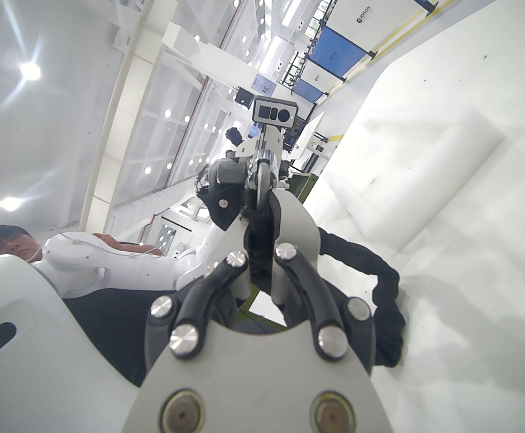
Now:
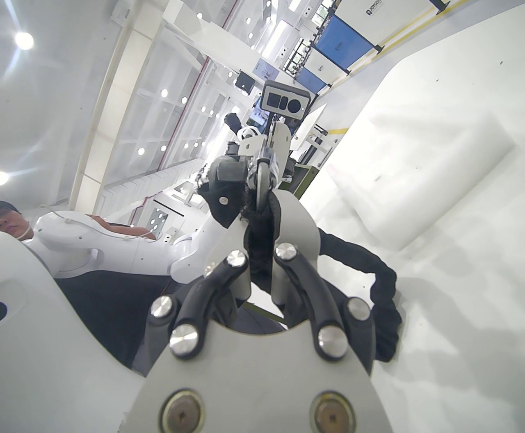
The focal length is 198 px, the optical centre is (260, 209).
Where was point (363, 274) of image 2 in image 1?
[365, 275]
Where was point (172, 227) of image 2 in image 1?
[180, 243]
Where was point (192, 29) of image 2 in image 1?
[191, 51]
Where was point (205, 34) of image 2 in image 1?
[203, 55]
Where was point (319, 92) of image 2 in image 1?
[317, 100]
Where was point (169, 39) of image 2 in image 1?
[169, 63]
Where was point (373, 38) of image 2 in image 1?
[365, 45]
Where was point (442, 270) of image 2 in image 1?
[441, 268]
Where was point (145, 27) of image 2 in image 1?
[146, 52]
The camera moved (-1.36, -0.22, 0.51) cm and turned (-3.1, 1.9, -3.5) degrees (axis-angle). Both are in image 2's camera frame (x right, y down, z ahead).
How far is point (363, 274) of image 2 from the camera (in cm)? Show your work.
In image 1: (365, 275)
Lens distortion: small
Corrected for the turn = (365, 275) rotated by (3.1, -1.9, 3.5) degrees = (351, 268)
Disparity in x = 351 − 363 = -12 px
Pixels from centre = 351 − 260 = 91 px
Depth = (focal length × move right − pixels from centre × move ahead) ÷ disparity = (198 × (-1.36) − 91 × 0.51) ÷ (-12) = (-269.28 − 46.41) ÷ (-12) = -315.69 ÷ (-12) = 26.3 cm
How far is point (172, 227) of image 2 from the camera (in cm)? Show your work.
In image 1: (180, 243)
Lens distortion: small
Corrected for the turn = (180, 243) rotated by (3.1, -1.9, 3.5) degrees = (171, 227)
Disparity in x = 171 − 172 = -1 px, too small to triangulate
Depth by eye ≈ 538.9 cm
